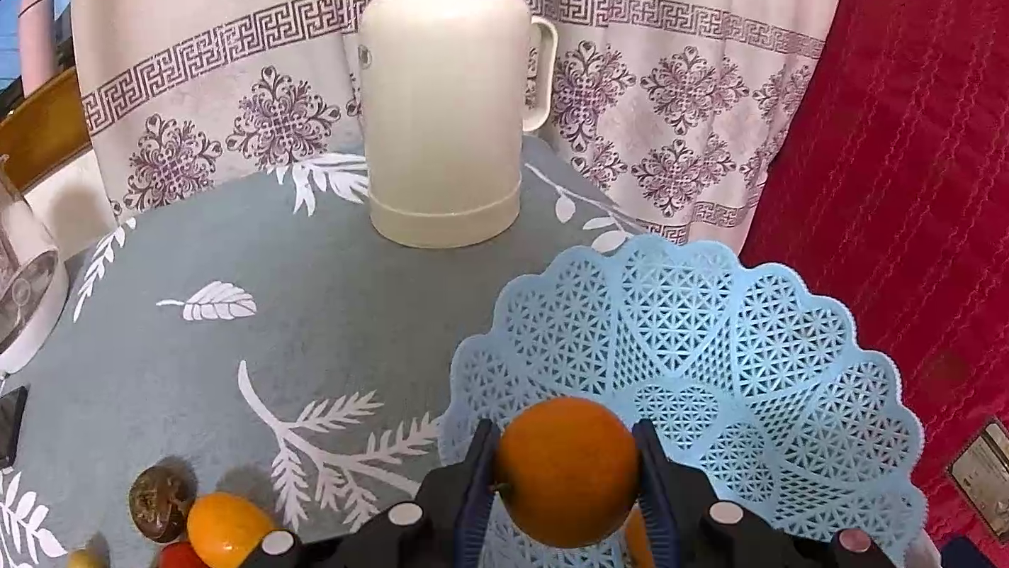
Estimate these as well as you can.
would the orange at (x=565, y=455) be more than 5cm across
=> no
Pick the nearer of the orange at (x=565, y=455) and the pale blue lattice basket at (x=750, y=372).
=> the orange
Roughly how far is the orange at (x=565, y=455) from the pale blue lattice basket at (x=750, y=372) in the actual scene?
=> 172mm
